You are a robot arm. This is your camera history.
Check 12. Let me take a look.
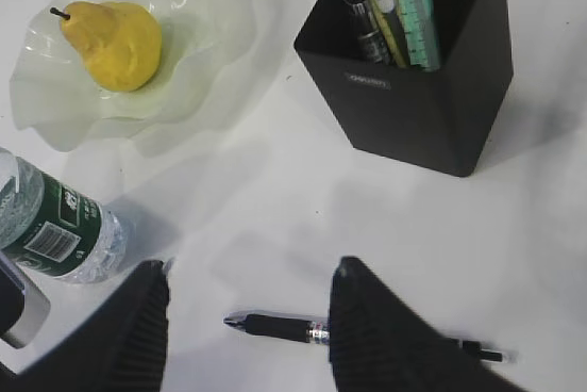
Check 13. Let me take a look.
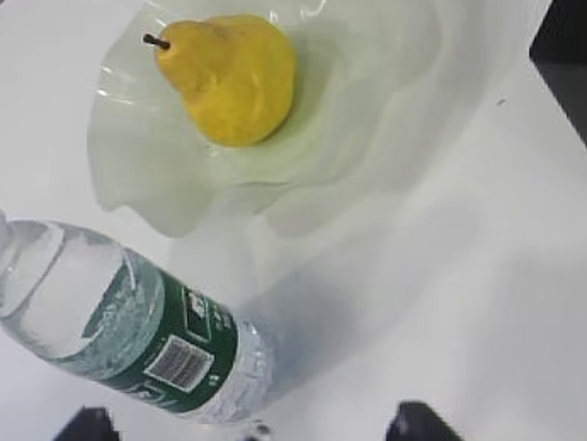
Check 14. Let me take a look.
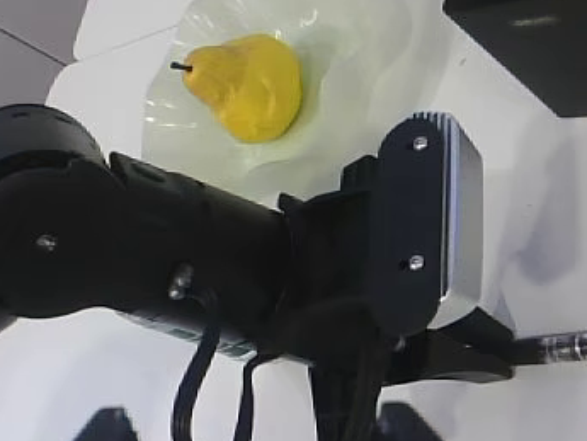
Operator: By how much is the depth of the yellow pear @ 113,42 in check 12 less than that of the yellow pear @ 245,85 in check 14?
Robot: 14.0 cm.
